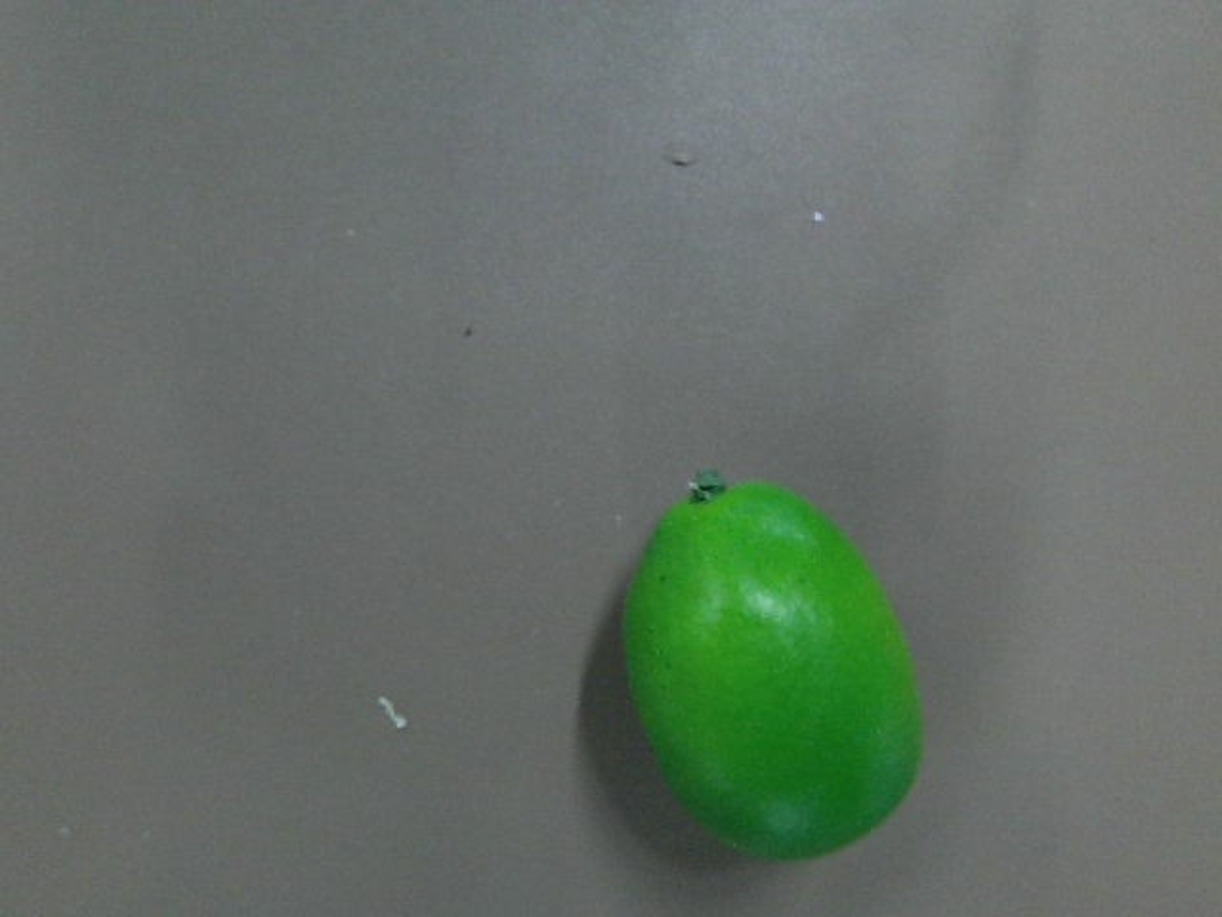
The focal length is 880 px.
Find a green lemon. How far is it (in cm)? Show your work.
Pixel: (770, 663)
Edge pixels: (693, 482), (839, 845)
Apparent size = √((839 - 693)² + (845 - 482)²) = 391 px
Actual size ≈ 6.9 cm
Depth = focal length · actual size / apparent size = 880 · 6.9 / 391 = 15.5 cm
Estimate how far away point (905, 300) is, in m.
0.198
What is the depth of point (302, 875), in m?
0.189
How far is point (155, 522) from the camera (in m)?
0.187
